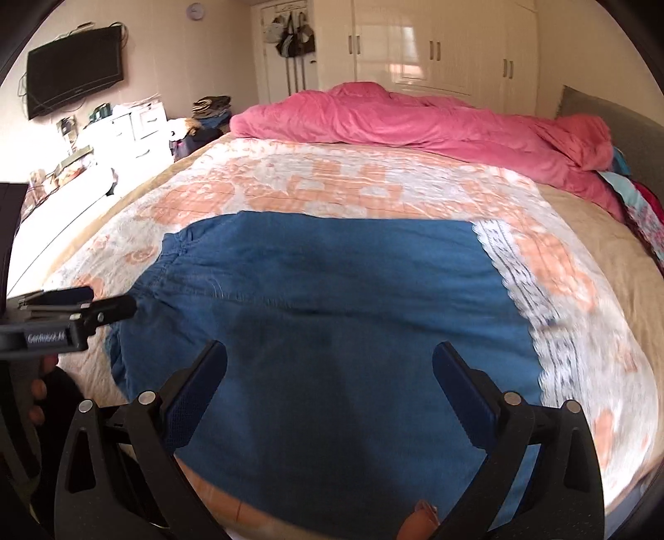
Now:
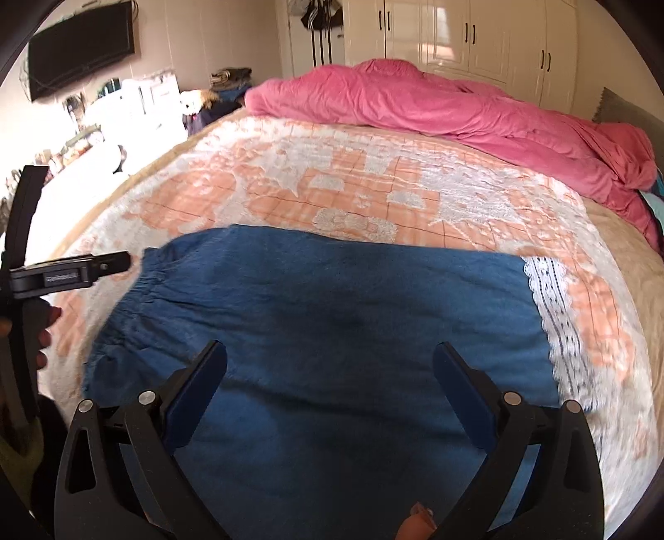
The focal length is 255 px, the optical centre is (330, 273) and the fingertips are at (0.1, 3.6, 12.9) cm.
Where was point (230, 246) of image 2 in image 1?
[240, 225]
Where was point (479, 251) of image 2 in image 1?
[434, 220]
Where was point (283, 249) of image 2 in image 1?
[281, 224]
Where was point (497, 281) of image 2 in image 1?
[450, 236]
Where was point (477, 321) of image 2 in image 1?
[434, 260]
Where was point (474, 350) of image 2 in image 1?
[433, 277]
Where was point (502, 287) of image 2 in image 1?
[454, 240]
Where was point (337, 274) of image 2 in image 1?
[325, 237]
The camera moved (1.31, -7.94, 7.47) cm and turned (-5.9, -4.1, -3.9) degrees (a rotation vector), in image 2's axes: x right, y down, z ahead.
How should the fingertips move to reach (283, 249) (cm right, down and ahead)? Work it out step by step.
In image 1: (281, 224)
Lens distortion: small
Without the rotation = (281, 224) rotated by (5.9, 4.1, 3.9) degrees = (303, 194)
Disparity in y = 194 − 249 = -55 px
Pixels from centre = 194 − 273 = -79 px
Depth = (focal length × move down − pixels from centre × move ahead) ÷ disparity = (255 × (-7.94) − (-79) × 7.47) ÷ (-55) = (-2024.7 − (-590.13)) ÷ (-55) = -1434.57 ÷ (-55) = 26.1 cm
Right of the camera = (x − centre x) × depth ÷ focal length = (283 − 330) × 26.1 ÷ 255 = -4.8 cm
Down from the camera = (y − centre y) × depth ÷ focal length = (249 − 273) × 26.1 ÷ 255 = -2.5 cm
Offset = (right, down, depth) − fingertips = (-4.8, -2.5, 26.1) − (0.1, 3.6, 12.9) = (-4.9, -6.1, 13.2) cm
Between the fingers? no
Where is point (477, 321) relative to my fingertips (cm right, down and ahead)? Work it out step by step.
In image 1: (434, 260)
Lens distortion: too large to triangulate
Estimated depth ≈ 20.4 cm
Right of the camera ≈ 13.6 cm
Down from the camera ≈ 4.5 cm
Offset = (right, down, depth) − fingertips = (13.6, 4.5, 20.4) − (0.1, 3.6, 12.9) = (13.5, 0.9, 7.5) cm
Between the fingers? no
